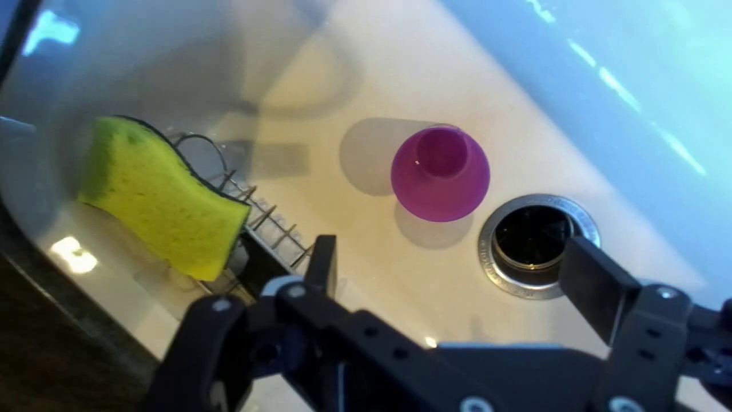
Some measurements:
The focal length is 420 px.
The drain at (x=533, y=237) has a depth from the camera of 0.423 m.
Of the yellow sponge at (x=166, y=198) and the purple cup at (x=440, y=174), the camera is farther from the purple cup.
The additional distance from the camera to the point at (x=539, y=317), beyond the point at (x=523, y=78), is 0.070 m.
Between the point at (x=533, y=353) and the point at (x=216, y=154), the more distant from the lens is the point at (x=216, y=154).
The distance from the camera to the point at (x=95, y=363) is 0.277 m.
The Euclidean distance from the point at (x=130, y=226) to the purple cup at (x=440, y=174) measures 0.268 m.
The point at (x=238, y=183) is at a depth of 0.465 m.
